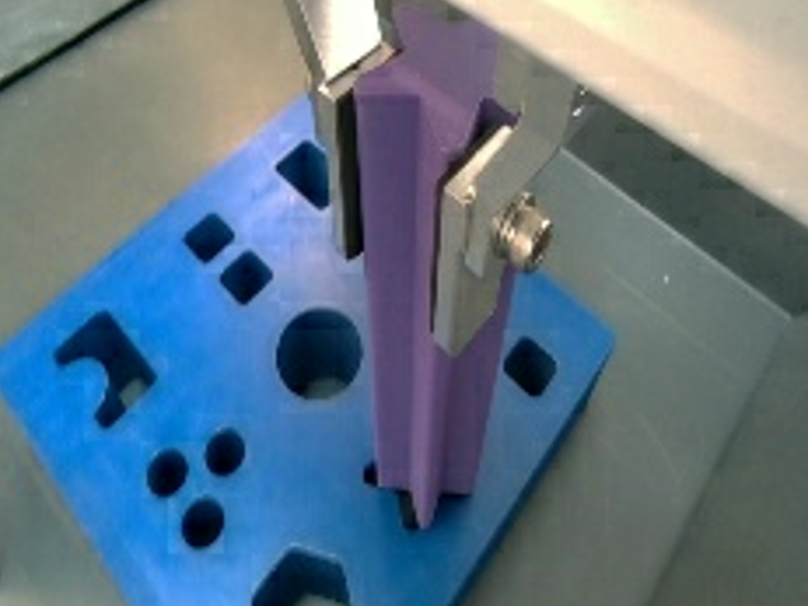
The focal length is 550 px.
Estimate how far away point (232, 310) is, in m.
0.29
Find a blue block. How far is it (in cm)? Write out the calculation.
Position in the image: (183, 383)
Endpoints: (62, 299), (464, 591)
Size in pixels = sqrt((464 - 62)^2 + (591 - 299)^2) = 497 px
Physical size ≈ 23.4 cm
Depth = focal length * physical size / size in pixels = 550 * 23.4 / 497 = 25.9 cm
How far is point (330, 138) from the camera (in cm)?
13.2
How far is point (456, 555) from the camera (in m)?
0.23
